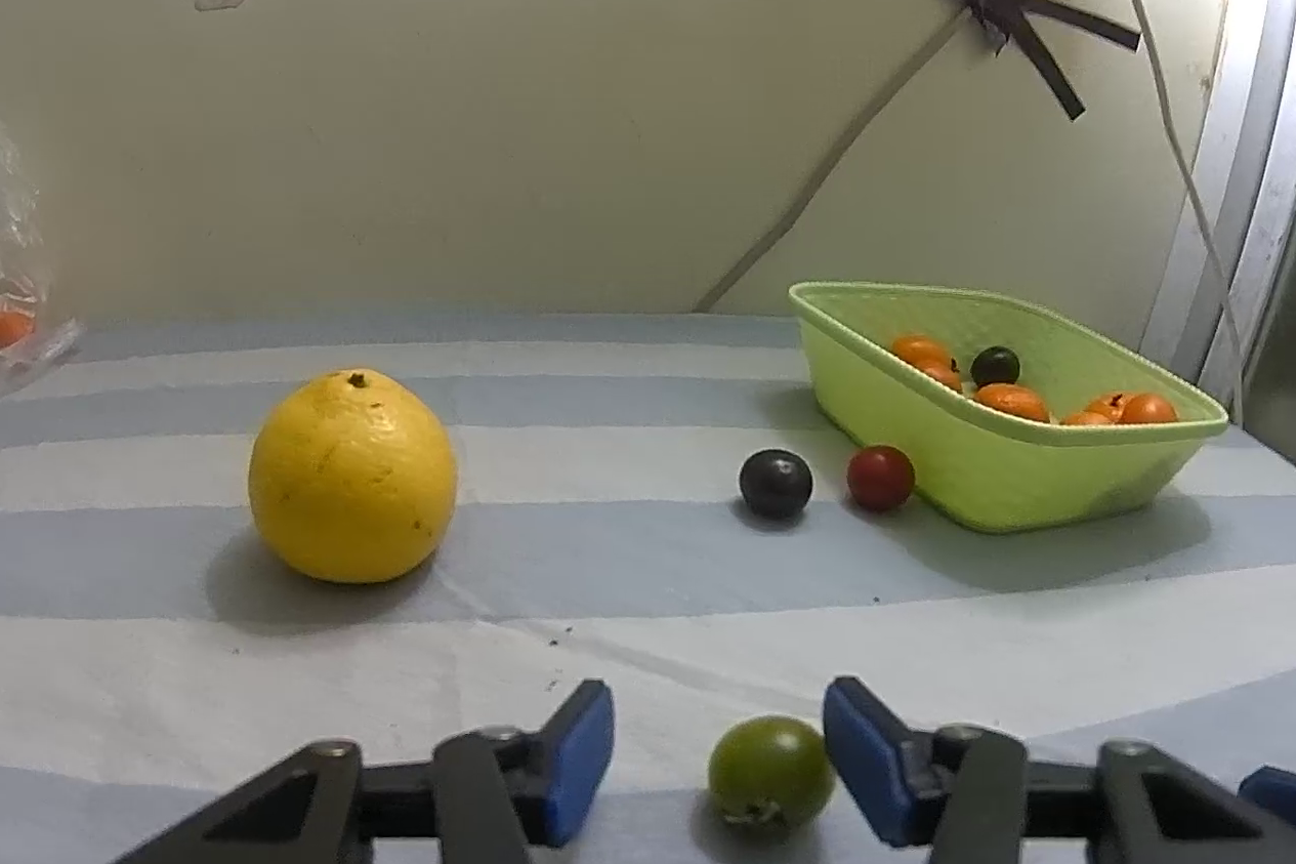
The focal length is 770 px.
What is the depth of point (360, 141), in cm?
38.5
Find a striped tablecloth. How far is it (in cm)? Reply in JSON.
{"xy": [609, 573], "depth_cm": 23.9}
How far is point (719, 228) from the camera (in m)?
0.489
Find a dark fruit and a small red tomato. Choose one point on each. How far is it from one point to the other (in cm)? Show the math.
Dark fruit: at (776, 484), depth ≈ 27.2 cm
Small red tomato: at (878, 477), depth ≈ 28.5 cm
Difference in the image plane ≈ 4.0 cm
Depth difference = 28.5 - 27.2 = 1.3 cm
Total distance = √(difference in the image plane² + depth difference²) = √(4.0² + 1.3²) = 4.2 cm
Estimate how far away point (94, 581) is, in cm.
19.0
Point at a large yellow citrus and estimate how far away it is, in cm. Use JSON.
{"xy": [354, 477], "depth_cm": 19.0}
